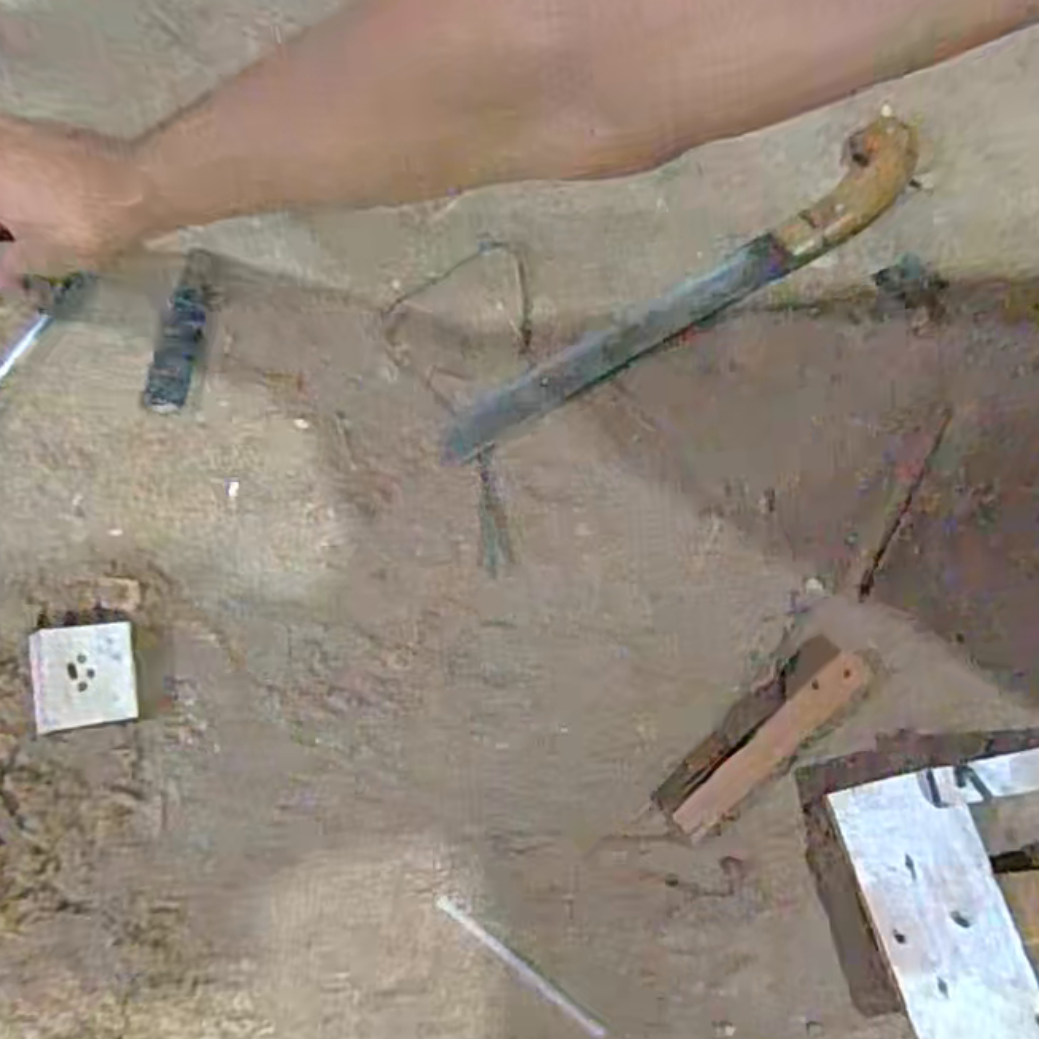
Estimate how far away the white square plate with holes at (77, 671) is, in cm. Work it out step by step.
Edges: (29, 683), (136, 671)
True size ≈ 5.4 cm
Size in pixels = √((136 − 29)² + (683 − 671)²) = 108 px
Focal length ≈ 950 px
Depth = focal length × true size ÷ size in pixels = 950 × 5.4 ÷ 108 = 47.5 cm
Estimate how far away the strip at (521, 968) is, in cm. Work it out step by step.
Edges: (436, 897), (604, 1038)
True size ≈ 10.4 cm
Size in pixels = √((604 − 436)² + (1038 − 897)²) = 219 px
Depth = focal length × true size ÷ size in pixels = 950 × 10.4 ÷ 219 = 45.1 cm
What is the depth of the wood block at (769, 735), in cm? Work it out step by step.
Edges: (855, 651), (691, 841)
True size ≈ 12.3 cm
Size in pixels = √((855 − 691)² + (841 − 651)²) = 251 px
Depth = focal length × true size ÷ size in pixels = 950 × 12.3 ÷ 251 = 46.6 cm
